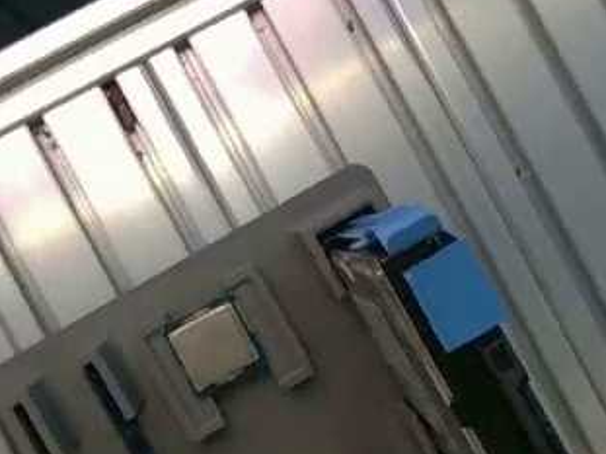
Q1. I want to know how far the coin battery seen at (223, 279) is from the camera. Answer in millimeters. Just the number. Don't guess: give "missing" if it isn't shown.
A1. missing

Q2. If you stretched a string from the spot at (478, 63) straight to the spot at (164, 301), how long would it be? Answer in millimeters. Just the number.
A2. 192

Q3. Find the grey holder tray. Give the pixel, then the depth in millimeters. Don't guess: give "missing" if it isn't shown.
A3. (291, 250), 366 mm

